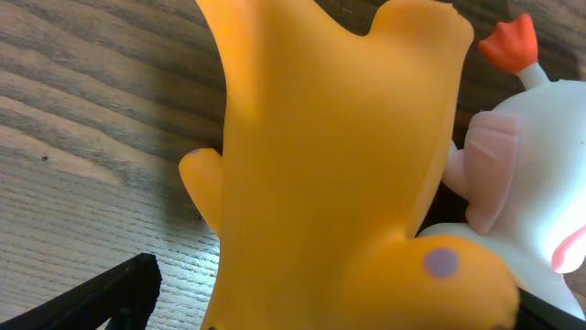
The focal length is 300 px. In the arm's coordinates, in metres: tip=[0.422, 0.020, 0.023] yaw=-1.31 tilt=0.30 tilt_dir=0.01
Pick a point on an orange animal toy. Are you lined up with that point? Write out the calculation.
Orange animal toy: at (312, 196)
Going straight down, the gripper lands at: (292, 271)
Offset right in the image ≈ 0.004 m
Offset up in the image ≈ 0.029 m
Image right, in the arm's axes = (cos(yaw), sin(yaw)) = (cos(-1.31), sin(-1.31)) = (0.258, -0.966)
Image up, in the arm's axes = (-sin(yaw), cos(yaw)) = (0.966, 0.258)
Move = offset right * image right + offset up * image up = 0.004 * (0.258, -0.966) + 0.029 * (0.966, 0.258) = (0.029, 0.004) m
Target = tip + move = (0.422, 0.020) + (0.029, 0.004) = (0.451, 0.024) m
Distance to move = sqrt(0.029^2 + 0.004^2) = 0.029 m
Lined up (within 0.02 m)? 0.029 >= 0.02, so no
